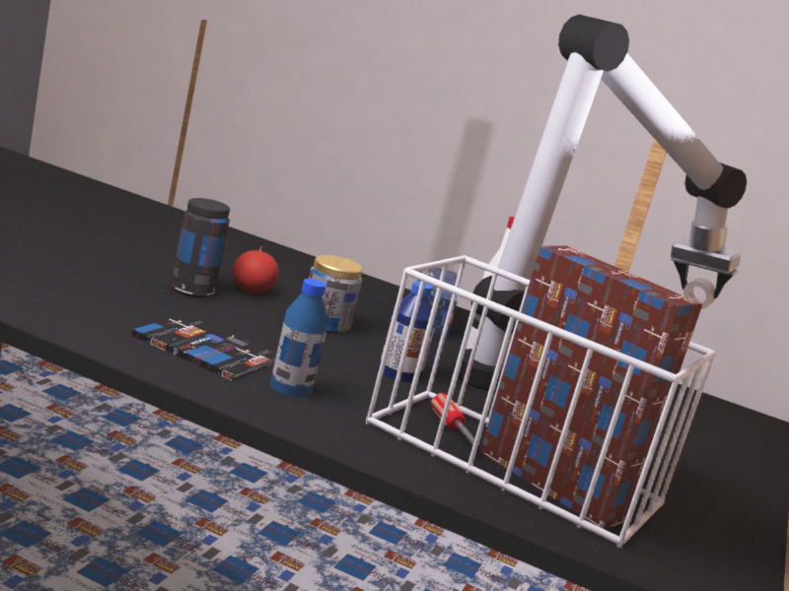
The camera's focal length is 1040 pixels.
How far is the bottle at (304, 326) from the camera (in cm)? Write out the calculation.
Actual size ≈ 15.8 cm
Edges: (289, 395), (315, 280)
Apparent size = √((315 − 289)² + (395 − 280)²) = 118 px
Distance from the camera = focal length × actual size ÷ apparent size = 1040 × 15.8 ÷ 118 = 139.3 cm
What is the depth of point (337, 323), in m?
1.634
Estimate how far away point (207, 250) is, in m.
1.623
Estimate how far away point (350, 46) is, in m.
4.472
